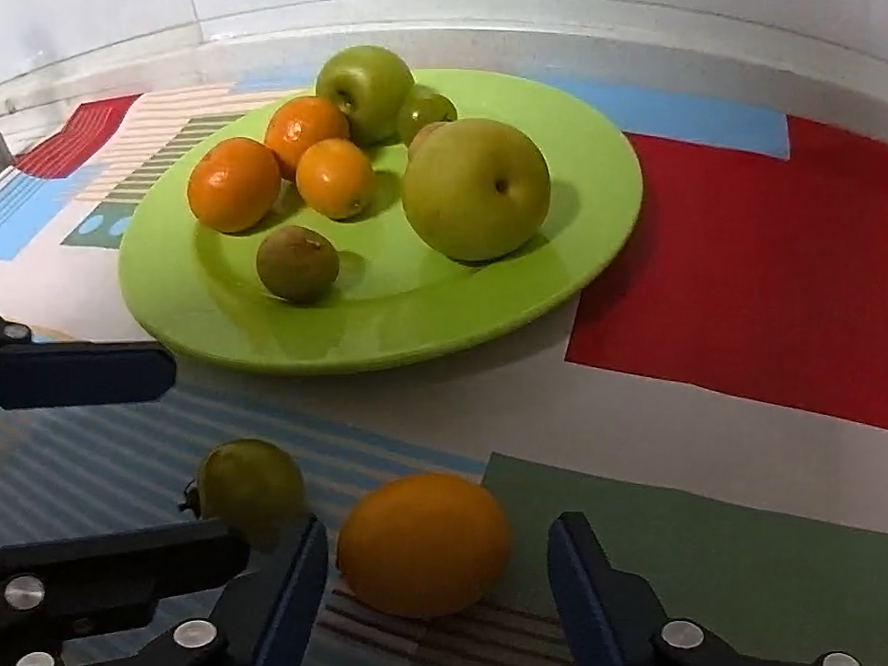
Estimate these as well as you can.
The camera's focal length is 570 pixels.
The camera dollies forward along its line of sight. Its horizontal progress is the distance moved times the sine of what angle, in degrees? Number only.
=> 43
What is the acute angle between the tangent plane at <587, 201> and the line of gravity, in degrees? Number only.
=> 77
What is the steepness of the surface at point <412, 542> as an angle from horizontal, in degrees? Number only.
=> 19
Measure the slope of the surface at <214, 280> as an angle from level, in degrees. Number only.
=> 24
